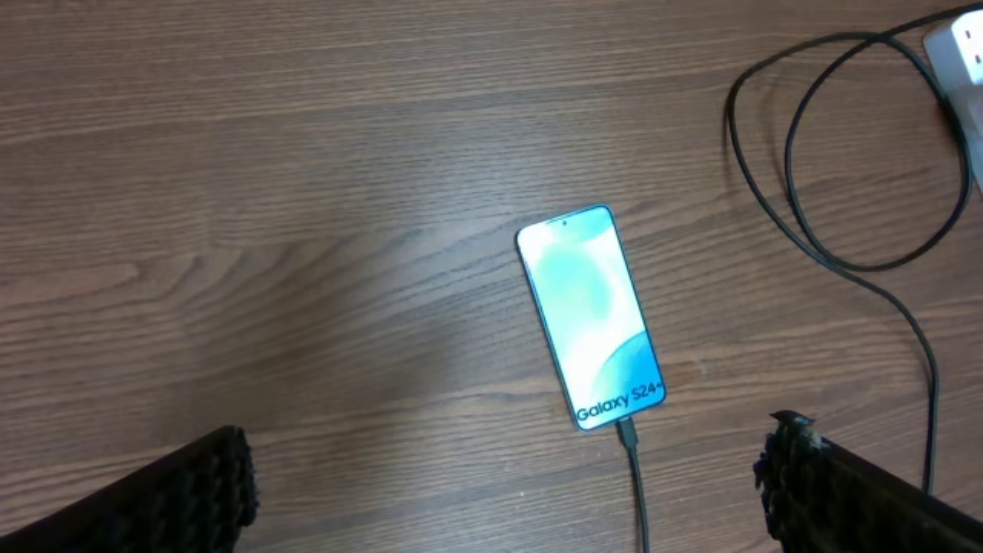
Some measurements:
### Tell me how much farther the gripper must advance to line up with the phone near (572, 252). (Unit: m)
Roughly 0.269 m

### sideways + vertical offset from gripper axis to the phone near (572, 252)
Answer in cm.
Right: 5.8 cm, then down: 7.4 cm

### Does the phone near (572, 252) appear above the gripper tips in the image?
Yes

